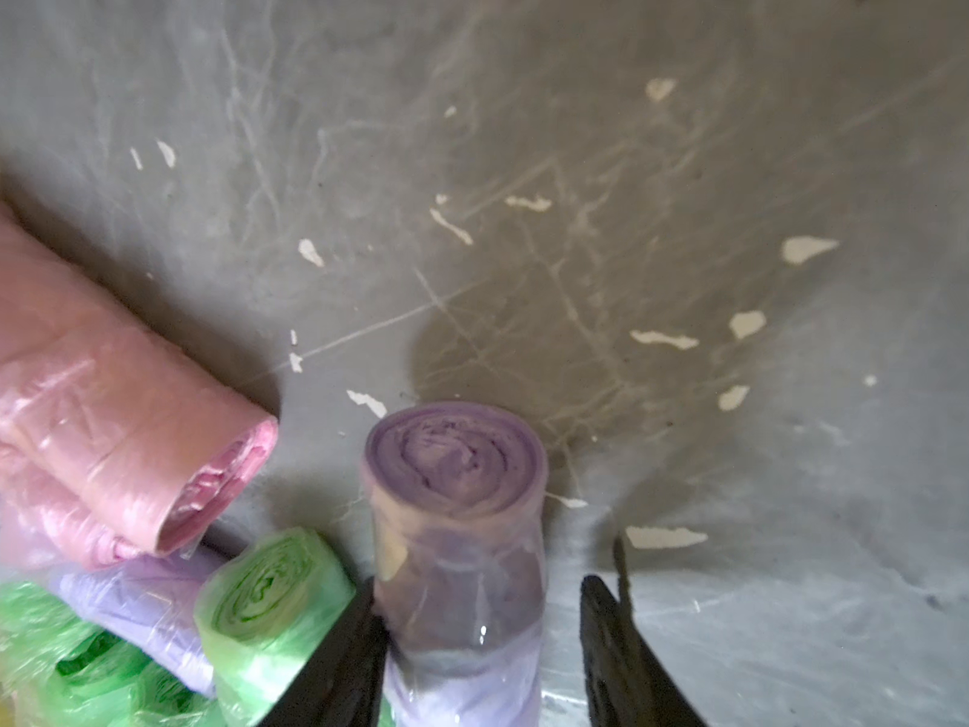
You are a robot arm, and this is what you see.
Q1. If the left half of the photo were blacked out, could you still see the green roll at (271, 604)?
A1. no

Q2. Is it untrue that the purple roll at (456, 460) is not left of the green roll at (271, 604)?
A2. no

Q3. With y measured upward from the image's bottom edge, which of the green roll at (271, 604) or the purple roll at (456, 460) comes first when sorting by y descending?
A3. the purple roll

